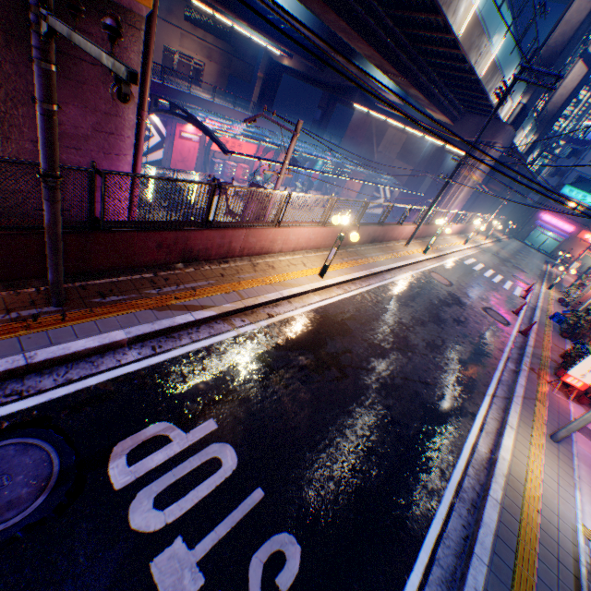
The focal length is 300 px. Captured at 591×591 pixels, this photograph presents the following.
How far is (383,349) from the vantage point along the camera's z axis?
28.4 ft

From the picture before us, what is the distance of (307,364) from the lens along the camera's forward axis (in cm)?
695

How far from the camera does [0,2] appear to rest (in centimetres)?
441

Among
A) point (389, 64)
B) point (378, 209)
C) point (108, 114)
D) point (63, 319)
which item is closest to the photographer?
point (63, 319)

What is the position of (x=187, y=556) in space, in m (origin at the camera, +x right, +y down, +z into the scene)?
(-1.29, 3.13, 3.55)

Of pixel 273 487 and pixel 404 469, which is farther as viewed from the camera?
pixel 404 469

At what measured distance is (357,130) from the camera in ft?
141

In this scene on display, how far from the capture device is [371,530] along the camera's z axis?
15.0 ft

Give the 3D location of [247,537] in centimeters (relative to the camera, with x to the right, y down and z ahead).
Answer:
(-63, 321, 391)

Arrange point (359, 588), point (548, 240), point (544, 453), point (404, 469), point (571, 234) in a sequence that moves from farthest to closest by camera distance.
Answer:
1. point (548, 240)
2. point (571, 234)
3. point (544, 453)
4. point (404, 469)
5. point (359, 588)

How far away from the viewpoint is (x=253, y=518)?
411 cm

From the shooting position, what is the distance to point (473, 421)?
7.61 meters

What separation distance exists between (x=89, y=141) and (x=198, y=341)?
476 centimetres

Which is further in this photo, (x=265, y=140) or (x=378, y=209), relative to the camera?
(x=378, y=209)

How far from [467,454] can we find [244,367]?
17.6 feet

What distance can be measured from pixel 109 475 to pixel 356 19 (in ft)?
60.4

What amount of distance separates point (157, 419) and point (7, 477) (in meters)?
1.70

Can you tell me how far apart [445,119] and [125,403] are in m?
31.0

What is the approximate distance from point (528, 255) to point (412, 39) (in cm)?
3557

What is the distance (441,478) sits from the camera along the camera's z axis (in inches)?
230

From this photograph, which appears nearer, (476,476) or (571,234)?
(476,476)

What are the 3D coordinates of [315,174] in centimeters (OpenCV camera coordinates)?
(302, -1835, 4500)

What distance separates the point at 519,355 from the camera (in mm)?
12086
